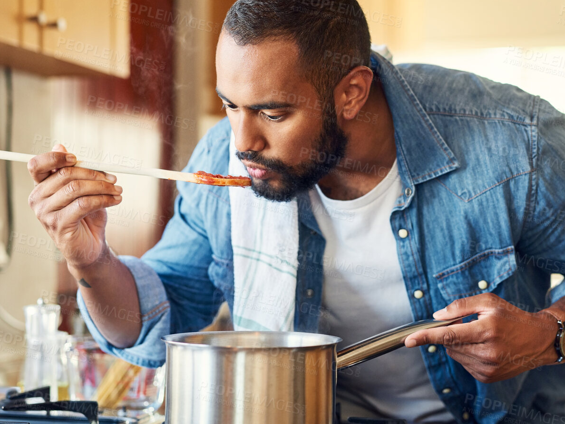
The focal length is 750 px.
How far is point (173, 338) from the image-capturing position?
0.77 metres

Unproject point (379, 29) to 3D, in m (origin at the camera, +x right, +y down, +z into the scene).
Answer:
(0.37, -0.69, 2.85)

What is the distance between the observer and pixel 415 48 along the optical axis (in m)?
3.04

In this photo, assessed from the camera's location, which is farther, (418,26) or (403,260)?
(418,26)

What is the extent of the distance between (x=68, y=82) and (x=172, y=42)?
2.50ft

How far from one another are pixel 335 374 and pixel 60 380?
728 mm

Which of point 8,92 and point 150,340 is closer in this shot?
point 150,340

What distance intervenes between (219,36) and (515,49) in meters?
3.21

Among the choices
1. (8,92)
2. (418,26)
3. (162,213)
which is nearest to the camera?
(8,92)

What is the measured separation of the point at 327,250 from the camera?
1.24 meters

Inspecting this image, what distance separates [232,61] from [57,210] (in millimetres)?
322

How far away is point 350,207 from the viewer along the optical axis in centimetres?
123

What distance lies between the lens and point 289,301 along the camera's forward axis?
1.22 meters

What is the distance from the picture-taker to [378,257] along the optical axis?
3.99 ft

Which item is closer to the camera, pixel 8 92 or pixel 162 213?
pixel 8 92

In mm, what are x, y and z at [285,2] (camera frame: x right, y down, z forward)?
(5, -312, 1121)

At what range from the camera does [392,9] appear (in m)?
2.88

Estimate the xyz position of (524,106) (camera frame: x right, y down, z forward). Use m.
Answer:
(0.39, -0.17, 1.19)

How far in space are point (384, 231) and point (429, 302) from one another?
0.13m

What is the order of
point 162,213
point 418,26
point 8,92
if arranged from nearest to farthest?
point 8,92
point 162,213
point 418,26

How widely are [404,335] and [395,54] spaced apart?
2210 millimetres

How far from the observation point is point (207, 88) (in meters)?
2.76

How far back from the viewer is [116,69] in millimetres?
1742
